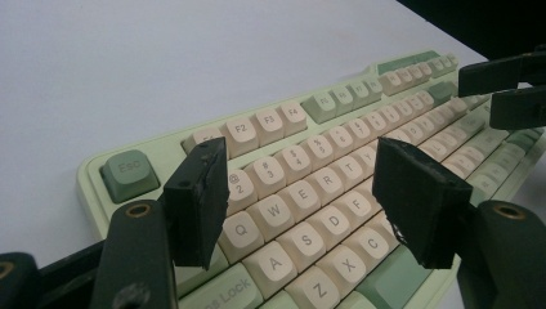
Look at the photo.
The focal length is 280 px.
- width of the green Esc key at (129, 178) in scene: 0.8 in
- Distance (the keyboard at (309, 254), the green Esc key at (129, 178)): 3.2 in
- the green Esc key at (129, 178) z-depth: 4.5 in
